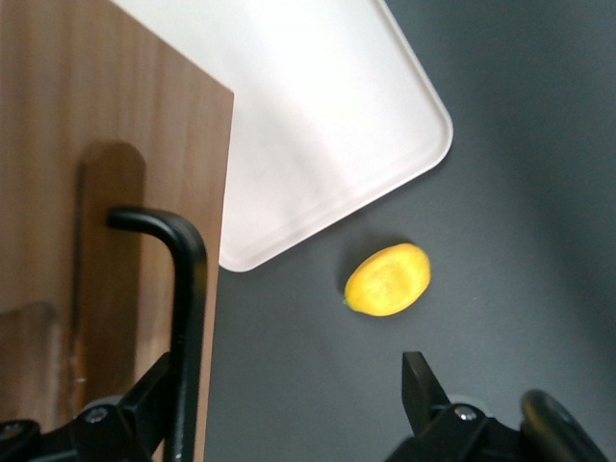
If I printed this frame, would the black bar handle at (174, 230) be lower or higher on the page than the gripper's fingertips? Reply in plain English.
The black bar handle at (174, 230) is higher in the frame.
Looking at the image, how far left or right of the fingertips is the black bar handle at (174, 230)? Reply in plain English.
The horizontal offset in the image from the tool tip to the black bar handle at (174, 230) is 0.036 m left.
